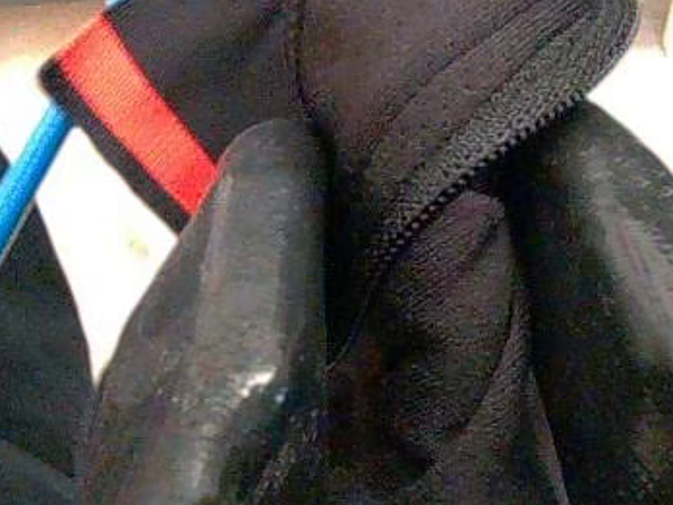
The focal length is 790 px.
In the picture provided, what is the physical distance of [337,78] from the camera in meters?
0.077

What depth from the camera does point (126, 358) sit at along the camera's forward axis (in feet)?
0.209

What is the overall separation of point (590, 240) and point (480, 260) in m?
0.012

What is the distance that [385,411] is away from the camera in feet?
0.276

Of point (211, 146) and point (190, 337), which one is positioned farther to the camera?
point (211, 146)

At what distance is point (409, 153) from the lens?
0.072 metres

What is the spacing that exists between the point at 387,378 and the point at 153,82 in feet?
0.186

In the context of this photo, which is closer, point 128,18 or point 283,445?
point 283,445

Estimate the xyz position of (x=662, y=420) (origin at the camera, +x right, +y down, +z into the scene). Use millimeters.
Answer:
(24, 12, 60)

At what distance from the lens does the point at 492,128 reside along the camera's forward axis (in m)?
0.069

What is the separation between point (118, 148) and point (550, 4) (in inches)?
2.63

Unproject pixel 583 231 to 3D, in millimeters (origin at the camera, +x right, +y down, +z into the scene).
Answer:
(21, -2, 66)

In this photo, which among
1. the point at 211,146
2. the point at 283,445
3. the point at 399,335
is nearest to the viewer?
the point at 283,445

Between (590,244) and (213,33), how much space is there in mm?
67

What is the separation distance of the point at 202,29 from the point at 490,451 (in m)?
0.070

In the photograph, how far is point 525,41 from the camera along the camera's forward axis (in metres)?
0.069

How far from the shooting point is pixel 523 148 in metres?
0.073

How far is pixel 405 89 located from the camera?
72mm

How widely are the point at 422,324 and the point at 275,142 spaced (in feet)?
0.074

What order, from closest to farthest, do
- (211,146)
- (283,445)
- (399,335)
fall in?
(283,445) → (399,335) → (211,146)

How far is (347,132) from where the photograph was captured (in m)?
0.076

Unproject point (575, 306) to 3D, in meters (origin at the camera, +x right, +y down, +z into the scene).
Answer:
(0.020, 0.004, 0.067)
